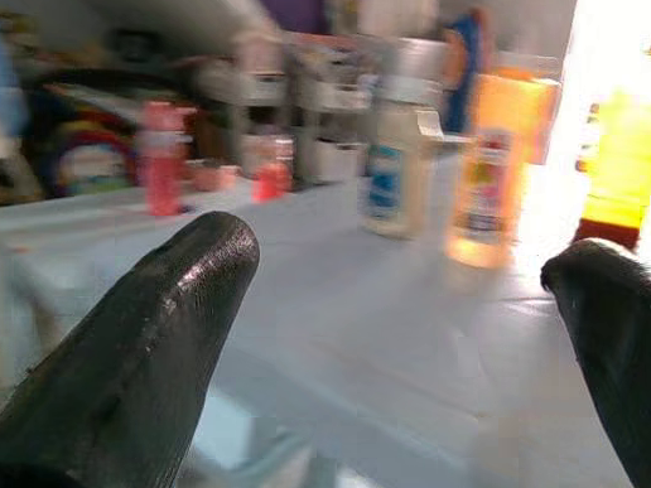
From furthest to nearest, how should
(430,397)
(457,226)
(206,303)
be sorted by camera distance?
(457,226), (430,397), (206,303)

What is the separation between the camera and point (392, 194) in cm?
48.7

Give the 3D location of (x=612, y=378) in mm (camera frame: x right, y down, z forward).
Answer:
(46, 22, 80)

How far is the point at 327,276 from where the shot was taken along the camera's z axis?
1.339 ft

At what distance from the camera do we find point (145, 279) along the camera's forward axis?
0.239 ft

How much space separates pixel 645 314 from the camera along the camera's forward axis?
7.2 cm

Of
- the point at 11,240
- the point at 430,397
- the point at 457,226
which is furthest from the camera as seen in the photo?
the point at 11,240

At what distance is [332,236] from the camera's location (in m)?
0.488

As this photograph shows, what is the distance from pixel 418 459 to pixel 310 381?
0.071m

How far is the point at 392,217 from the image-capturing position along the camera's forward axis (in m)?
0.493

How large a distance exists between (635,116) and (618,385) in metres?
0.400

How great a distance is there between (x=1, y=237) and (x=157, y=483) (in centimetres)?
118.0

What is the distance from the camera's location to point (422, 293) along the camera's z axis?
0.396 meters

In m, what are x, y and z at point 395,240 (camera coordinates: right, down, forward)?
(0.068, -0.004, 0.492)

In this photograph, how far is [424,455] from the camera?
24.6cm

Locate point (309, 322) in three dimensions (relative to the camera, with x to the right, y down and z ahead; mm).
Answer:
(-10, 52, 341)

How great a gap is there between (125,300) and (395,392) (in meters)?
0.232

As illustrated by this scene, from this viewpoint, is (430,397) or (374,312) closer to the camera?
(430,397)

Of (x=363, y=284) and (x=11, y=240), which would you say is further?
(x=11, y=240)

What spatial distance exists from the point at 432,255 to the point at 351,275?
0.307 feet

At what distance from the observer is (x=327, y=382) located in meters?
0.285

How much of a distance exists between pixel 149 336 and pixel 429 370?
0.835 ft
